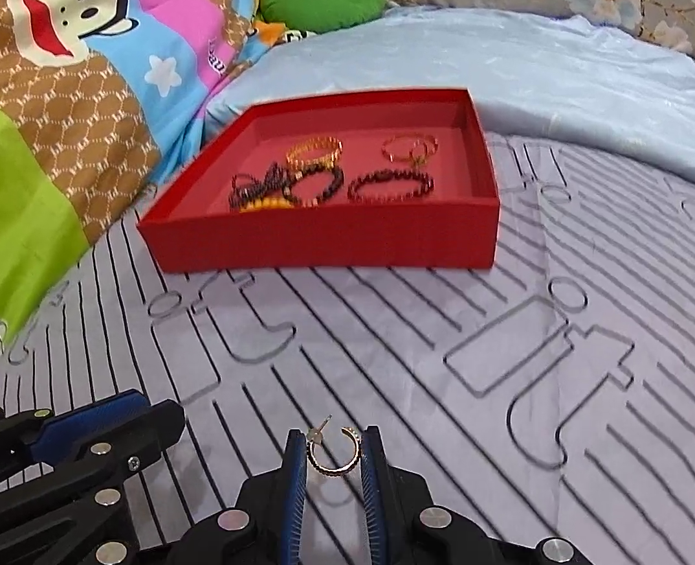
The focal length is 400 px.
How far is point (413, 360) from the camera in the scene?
0.199 meters

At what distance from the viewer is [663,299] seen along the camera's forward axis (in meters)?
0.200

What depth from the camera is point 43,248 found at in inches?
12.40

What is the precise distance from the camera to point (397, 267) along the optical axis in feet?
0.822

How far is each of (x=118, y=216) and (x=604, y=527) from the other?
1.619 ft

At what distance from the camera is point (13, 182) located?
0.299 m

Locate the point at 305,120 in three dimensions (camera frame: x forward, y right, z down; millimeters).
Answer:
(431, -45, -186)

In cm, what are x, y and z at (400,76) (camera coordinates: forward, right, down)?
(46.7, 6.8, -26.8)

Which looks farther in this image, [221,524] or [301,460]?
[301,460]

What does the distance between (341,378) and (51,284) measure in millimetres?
322

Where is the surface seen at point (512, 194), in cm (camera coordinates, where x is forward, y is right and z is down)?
(29.8, 13.1, -7.3)

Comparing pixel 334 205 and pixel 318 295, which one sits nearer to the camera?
pixel 334 205

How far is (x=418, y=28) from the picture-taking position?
2.529 ft

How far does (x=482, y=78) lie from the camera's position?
44.4 cm

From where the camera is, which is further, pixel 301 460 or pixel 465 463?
pixel 465 463

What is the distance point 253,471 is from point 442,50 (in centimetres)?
65.2

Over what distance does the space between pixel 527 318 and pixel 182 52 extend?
0.543 metres

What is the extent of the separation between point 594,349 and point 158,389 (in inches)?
9.75

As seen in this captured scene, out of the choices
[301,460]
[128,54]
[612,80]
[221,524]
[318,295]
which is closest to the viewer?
[221,524]

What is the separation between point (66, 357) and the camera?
0.243 meters

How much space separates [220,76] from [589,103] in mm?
522

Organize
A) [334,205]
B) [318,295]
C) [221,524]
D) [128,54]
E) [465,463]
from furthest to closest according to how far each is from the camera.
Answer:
[128,54], [318,295], [334,205], [465,463], [221,524]

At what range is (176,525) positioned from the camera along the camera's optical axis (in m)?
0.150
